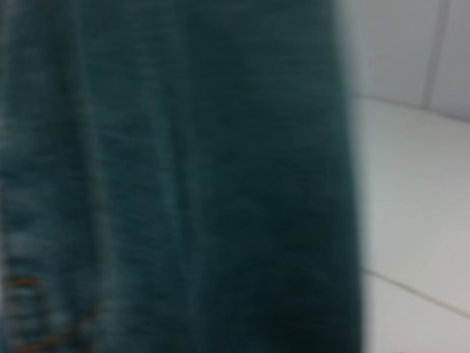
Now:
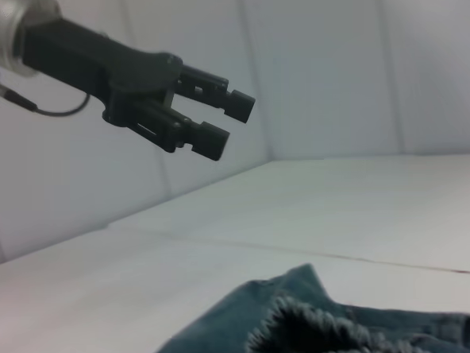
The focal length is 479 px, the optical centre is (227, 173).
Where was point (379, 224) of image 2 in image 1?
[424, 223]
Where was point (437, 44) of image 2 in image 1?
out of view
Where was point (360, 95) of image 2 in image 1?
[407, 22]
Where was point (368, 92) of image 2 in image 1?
[419, 21]
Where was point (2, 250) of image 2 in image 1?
out of view
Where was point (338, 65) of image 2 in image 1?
out of view
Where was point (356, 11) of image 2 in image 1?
out of view
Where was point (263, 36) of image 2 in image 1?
out of view
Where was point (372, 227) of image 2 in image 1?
[414, 226]
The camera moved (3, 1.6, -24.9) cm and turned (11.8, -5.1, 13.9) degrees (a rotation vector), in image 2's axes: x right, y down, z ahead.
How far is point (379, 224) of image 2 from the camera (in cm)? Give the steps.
In image 1: (424, 223)
Lens distortion: small
With the camera's turn undone = (424, 223) rotated by (-11.8, 5.1, -13.9) degrees = (503, 271)
Shift in x = 503 - 379 = 124 px
Pixels from centre = 503 - 227 = 276 px
Depth = (focal length * move right - pixels from centre * move ahead) / shift = (479 * 3 - 276 * (-24.9)) / 124 = (1437 - (-6872.4)) / 124 = 8309.4 / 124 = 67.0 cm
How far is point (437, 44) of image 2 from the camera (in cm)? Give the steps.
In image 1: out of view, so can't triangulate
Depth by eye ~ 96.8 cm
